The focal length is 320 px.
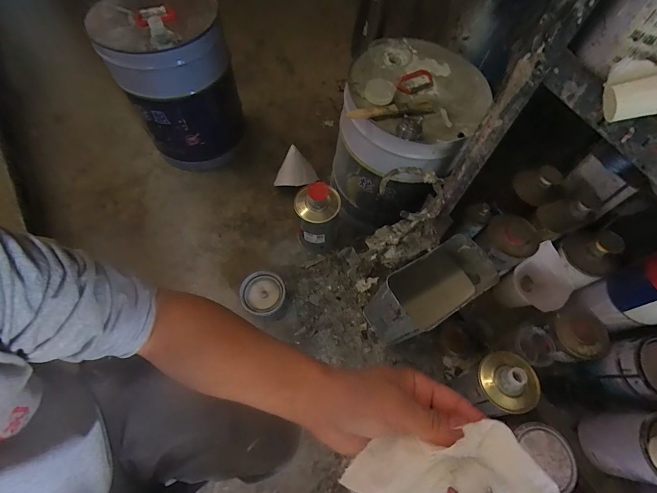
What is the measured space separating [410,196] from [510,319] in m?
0.349

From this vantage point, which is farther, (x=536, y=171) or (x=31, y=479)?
(x=536, y=171)

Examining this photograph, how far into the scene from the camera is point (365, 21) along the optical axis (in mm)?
831

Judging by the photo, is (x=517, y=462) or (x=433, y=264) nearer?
(x=517, y=462)

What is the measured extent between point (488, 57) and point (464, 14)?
0.115m

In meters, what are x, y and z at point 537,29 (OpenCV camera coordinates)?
(0.215, -0.224, 0.333)

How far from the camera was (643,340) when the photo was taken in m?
0.573

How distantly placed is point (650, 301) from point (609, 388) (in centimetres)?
19.6

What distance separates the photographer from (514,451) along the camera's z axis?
0.203 m

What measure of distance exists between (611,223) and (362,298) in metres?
0.517

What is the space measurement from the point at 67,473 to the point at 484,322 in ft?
2.308

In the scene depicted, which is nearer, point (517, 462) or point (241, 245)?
point (517, 462)

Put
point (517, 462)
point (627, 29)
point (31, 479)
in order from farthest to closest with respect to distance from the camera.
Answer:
point (627, 29), point (31, 479), point (517, 462)

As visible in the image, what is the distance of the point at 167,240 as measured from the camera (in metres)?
0.805

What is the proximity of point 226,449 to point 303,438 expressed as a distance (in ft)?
1.265

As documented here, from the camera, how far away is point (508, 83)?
1.266ft

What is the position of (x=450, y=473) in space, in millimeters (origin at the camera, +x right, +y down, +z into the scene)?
(87, 161, 229)

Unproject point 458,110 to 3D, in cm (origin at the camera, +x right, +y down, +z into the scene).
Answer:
(23.6, -24.6, 58.3)

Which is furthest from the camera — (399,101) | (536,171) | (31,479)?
(536,171)

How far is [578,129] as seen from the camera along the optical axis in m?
0.810

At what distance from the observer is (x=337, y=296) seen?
76.5cm

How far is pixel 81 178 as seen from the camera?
871mm

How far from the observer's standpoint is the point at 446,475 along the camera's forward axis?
22.9 cm
